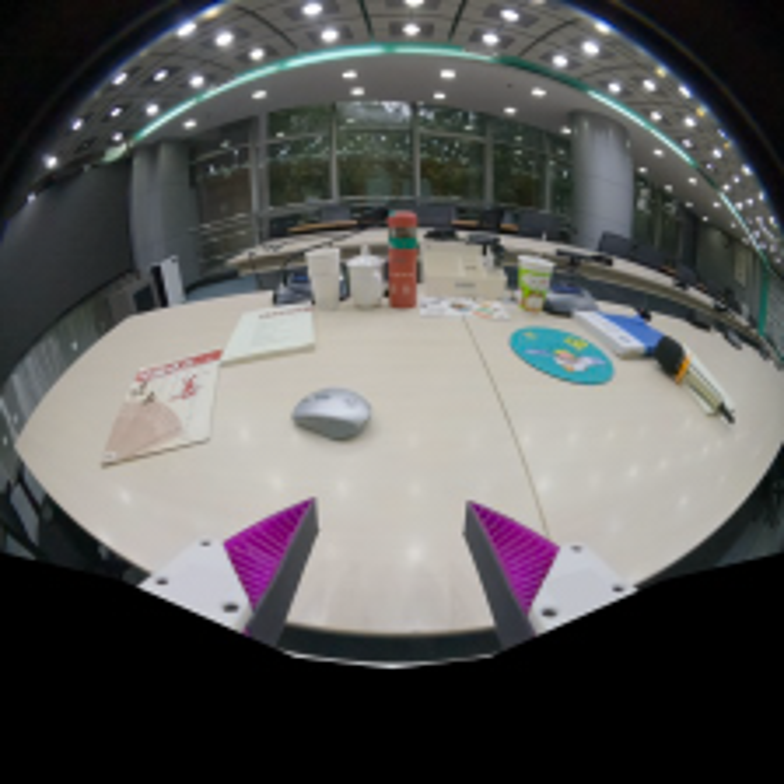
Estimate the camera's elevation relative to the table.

0.25 metres

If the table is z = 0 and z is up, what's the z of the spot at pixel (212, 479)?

0.00 metres

